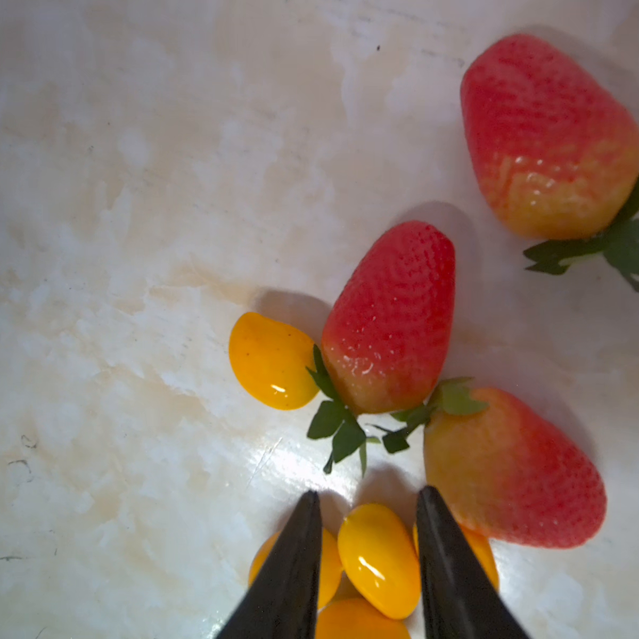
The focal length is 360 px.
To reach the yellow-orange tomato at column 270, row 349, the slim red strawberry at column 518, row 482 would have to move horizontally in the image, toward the left.
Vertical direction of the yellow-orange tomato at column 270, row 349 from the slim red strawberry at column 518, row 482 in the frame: up
